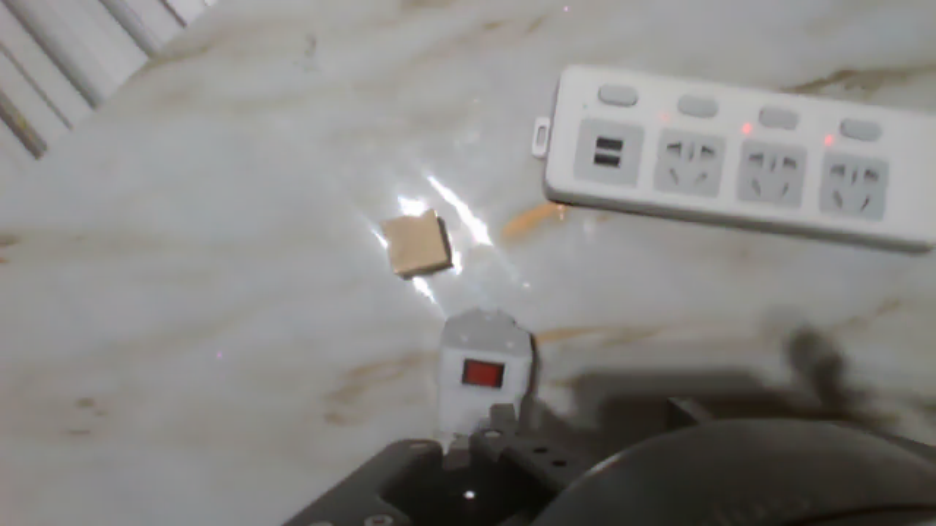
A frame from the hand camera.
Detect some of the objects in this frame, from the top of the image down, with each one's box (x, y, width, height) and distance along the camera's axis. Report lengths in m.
white power strip: [532, 66, 404, 184]; 0.347 m
wooden block: [382, 209, 68, 69]; 0.350 m

